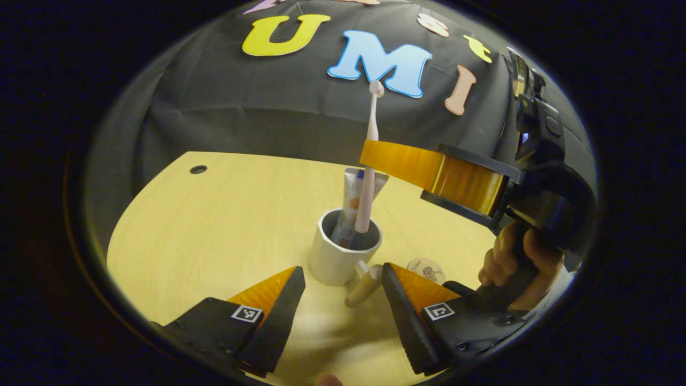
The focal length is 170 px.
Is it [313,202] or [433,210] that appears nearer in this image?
[313,202]

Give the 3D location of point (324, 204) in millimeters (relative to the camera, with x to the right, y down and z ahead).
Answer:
(-41, 16, 400)

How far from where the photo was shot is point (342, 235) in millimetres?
224

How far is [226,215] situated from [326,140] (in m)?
0.454

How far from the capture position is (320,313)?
0.587ft

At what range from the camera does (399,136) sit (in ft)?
2.142

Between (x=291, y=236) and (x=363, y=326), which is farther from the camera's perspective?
(x=291, y=236)

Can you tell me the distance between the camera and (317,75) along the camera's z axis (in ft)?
1.419

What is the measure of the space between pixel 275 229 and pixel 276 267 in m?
0.088

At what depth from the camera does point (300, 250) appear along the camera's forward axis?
270 mm

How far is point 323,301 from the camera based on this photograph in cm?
19.7

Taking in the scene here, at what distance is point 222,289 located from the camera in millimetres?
157

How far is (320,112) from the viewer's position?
52.4cm

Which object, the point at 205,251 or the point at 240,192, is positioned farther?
the point at 240,192

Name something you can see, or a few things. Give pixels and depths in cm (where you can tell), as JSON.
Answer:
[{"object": "toothpaste", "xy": [349, 206], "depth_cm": 19.8}, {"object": "cup", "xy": [343, 257], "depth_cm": 18.0}, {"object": "coaster", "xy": [426, 268], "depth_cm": 29.0}, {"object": "upright toothbrush", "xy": [367, 177]}, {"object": "worktop", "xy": [214, 225], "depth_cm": 24.7}]

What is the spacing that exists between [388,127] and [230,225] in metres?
0.653

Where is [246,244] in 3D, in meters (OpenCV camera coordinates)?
(-0.158, 0.085, 0.242)

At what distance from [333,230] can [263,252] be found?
12.1cm
